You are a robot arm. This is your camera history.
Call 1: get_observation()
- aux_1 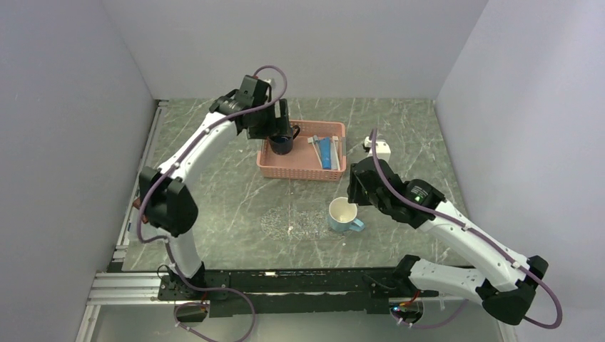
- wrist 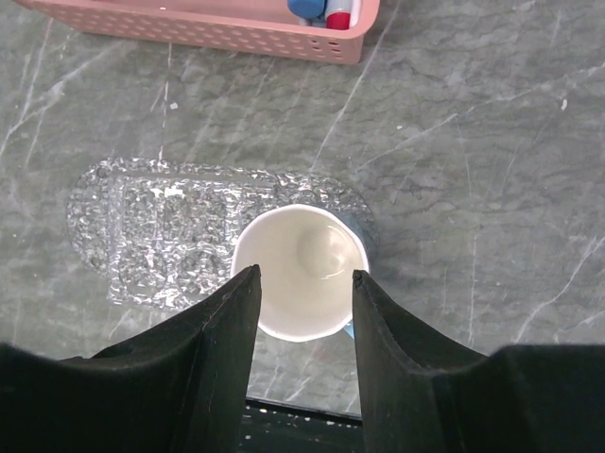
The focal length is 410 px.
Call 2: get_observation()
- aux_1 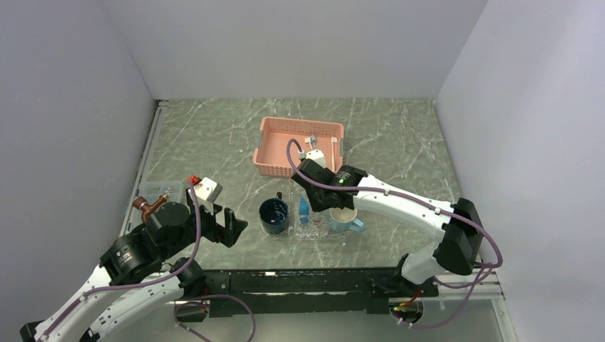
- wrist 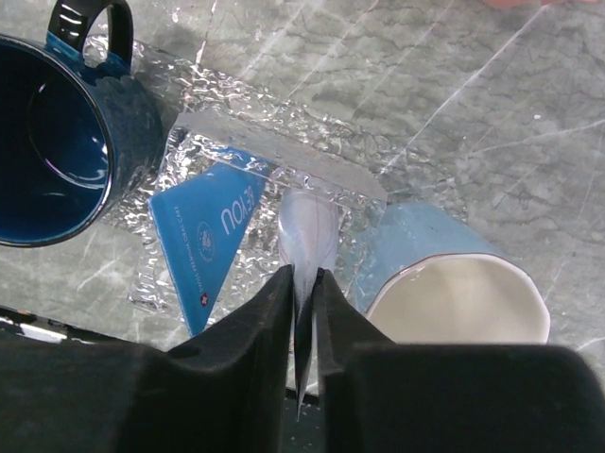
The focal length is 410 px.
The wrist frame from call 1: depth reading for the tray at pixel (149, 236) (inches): 15
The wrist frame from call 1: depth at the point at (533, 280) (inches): 13
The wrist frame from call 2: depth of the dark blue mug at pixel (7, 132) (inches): 9
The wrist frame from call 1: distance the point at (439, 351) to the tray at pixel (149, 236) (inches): 14
